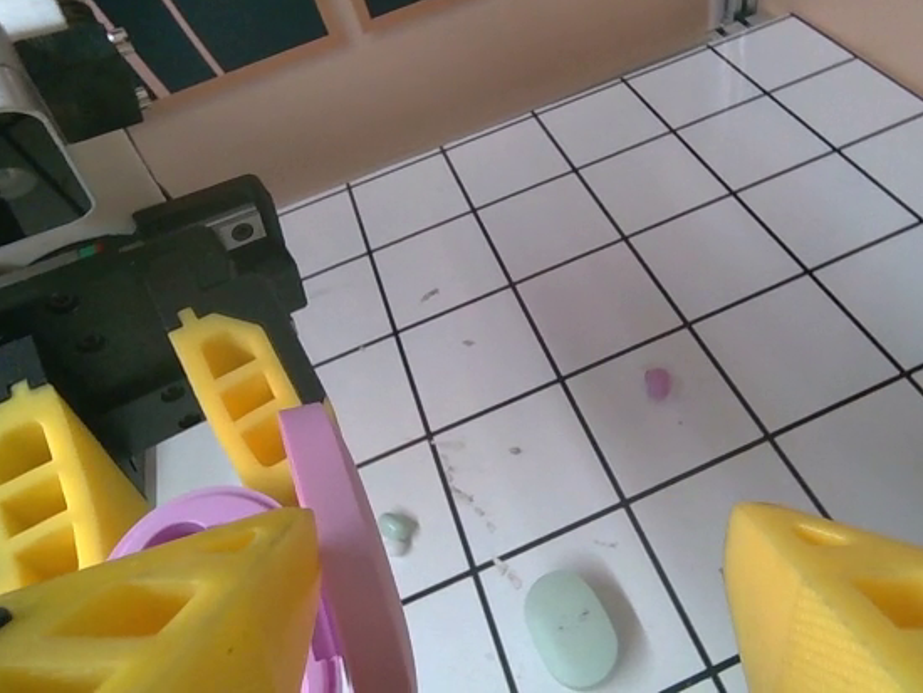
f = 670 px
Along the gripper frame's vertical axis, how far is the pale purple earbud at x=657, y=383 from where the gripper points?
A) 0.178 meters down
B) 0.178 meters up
A) 0.178 meters down
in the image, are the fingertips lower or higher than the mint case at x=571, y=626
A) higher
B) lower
A) higher
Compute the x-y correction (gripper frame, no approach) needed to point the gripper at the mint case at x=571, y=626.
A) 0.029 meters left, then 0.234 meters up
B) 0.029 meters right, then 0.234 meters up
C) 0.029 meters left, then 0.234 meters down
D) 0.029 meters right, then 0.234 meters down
D) 0.029 meters right, then 0.234 meters down
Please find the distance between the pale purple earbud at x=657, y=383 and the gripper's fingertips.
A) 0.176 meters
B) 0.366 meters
B) 0.366 meters
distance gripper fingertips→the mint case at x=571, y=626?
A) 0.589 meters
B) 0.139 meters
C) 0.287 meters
C) 0.287 meters
